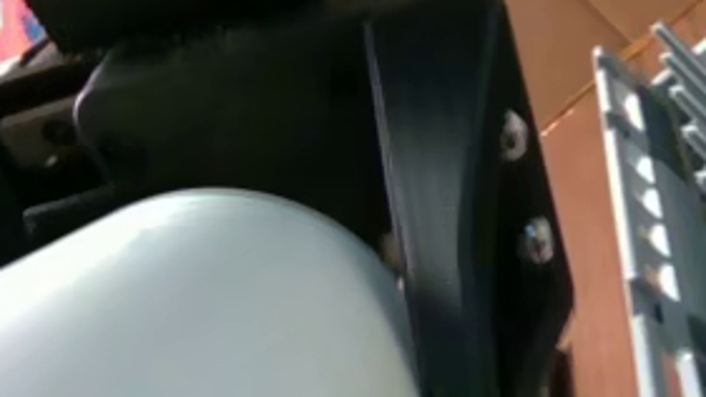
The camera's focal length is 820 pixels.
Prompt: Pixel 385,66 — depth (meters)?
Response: 0.113 m

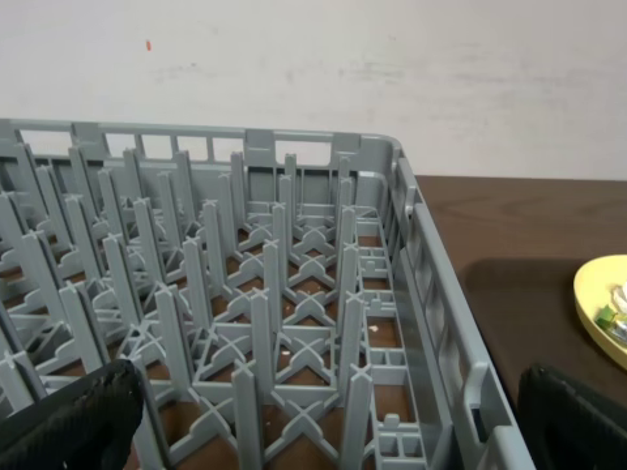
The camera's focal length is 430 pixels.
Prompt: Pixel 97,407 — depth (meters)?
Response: 0.081 m

